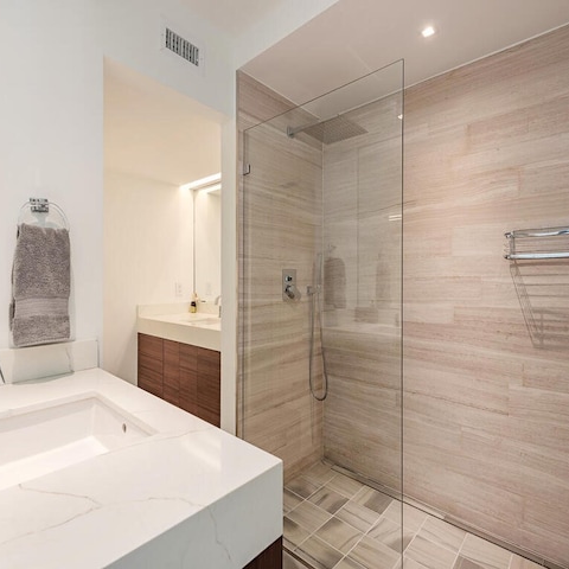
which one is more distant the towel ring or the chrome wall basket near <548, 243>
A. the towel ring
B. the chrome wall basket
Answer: B
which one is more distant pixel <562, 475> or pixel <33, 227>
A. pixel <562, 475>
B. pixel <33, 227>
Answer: A
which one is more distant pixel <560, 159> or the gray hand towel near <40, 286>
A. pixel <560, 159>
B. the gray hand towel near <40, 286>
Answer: A
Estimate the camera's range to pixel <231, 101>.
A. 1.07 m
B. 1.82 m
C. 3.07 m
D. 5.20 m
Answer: B
